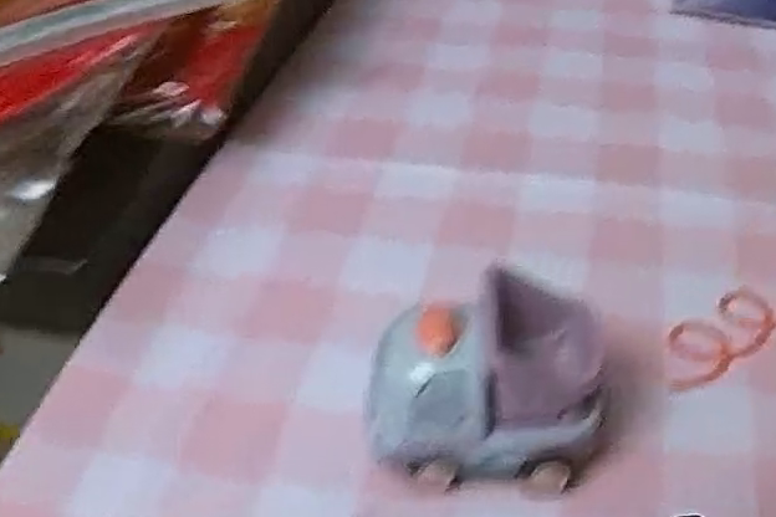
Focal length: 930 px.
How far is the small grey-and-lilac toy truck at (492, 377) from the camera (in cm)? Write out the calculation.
Physical size ≈ 5.8 cm
Edge pixels: (372, 371), (603, 384)
Size in the image = √((603 − 372)² + (384 − 371)²) = 231 px
Depth = focal length × physical size ÷ size in the image = 930 × 5.8 ÷ 231 = 23.4 cm
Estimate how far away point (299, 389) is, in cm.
27.1
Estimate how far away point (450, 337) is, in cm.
22.6
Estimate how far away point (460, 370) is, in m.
0.222
